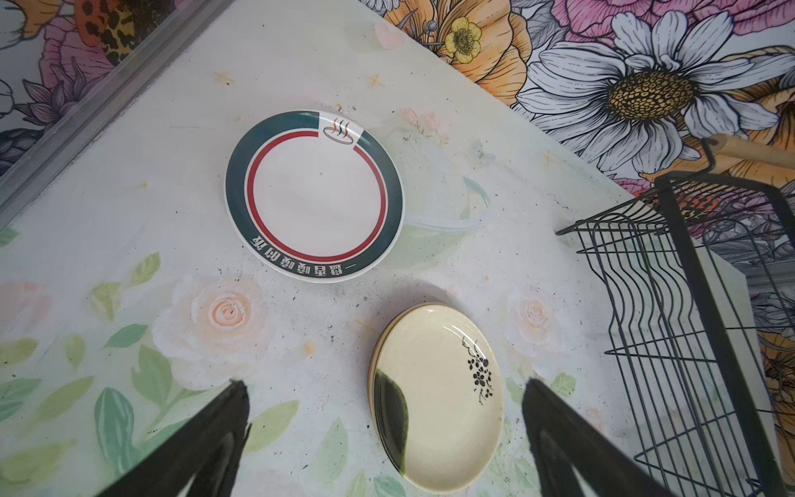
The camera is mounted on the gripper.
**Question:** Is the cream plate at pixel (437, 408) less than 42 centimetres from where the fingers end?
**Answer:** yes

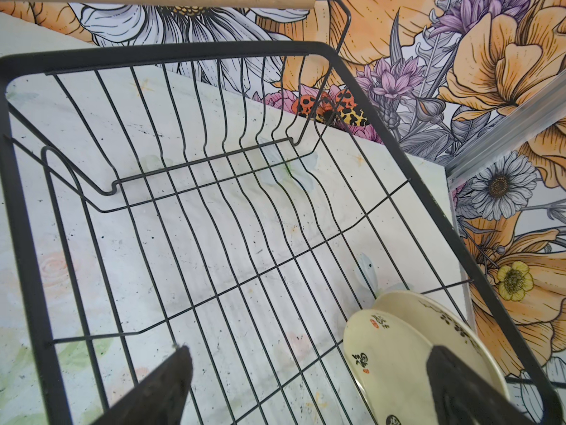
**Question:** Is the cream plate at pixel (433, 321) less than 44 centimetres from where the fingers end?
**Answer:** yes

